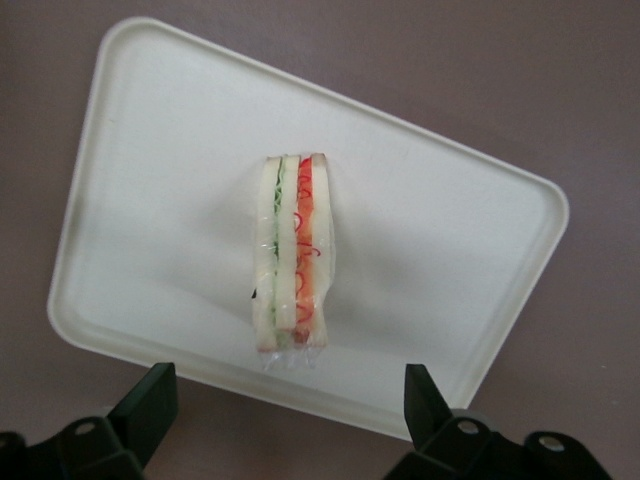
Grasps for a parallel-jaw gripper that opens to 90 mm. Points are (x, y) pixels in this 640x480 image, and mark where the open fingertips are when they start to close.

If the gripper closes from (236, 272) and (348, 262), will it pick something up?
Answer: Yes

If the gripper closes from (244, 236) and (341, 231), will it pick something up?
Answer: Yes

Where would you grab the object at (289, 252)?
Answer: [[237, 258], [345, 258]]

